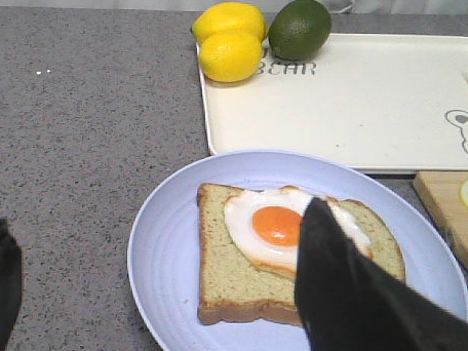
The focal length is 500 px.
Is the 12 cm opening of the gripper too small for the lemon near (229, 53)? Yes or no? no
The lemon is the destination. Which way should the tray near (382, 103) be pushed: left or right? left
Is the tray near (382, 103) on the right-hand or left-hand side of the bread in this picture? right
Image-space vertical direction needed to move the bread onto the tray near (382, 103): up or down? up
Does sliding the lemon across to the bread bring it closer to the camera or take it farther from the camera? closer
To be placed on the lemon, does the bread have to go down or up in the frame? up
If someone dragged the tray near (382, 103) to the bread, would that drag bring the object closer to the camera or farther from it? closer
